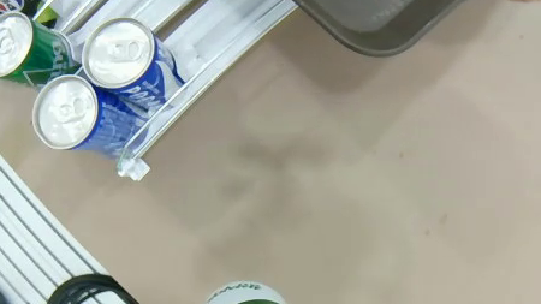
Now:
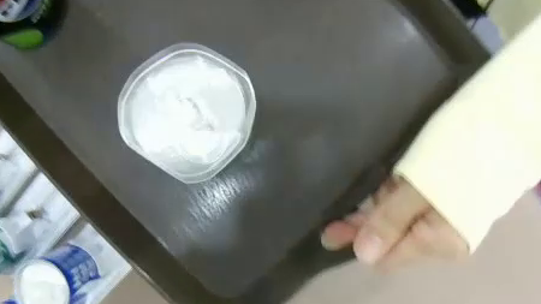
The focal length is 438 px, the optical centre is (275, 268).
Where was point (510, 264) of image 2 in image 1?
out of view
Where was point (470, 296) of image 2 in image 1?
out of view
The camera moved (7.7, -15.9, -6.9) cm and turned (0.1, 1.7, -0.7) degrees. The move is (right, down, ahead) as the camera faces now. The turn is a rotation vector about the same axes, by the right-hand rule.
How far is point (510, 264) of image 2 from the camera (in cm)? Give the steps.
Same point in image 1: out of view, so can't triangulate
Estimated depth ≈ 43.5 cm
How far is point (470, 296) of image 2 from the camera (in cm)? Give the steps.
Same point in image 1: out of view, so can't triangulate
Estimated depth ≈ 44.8 cm
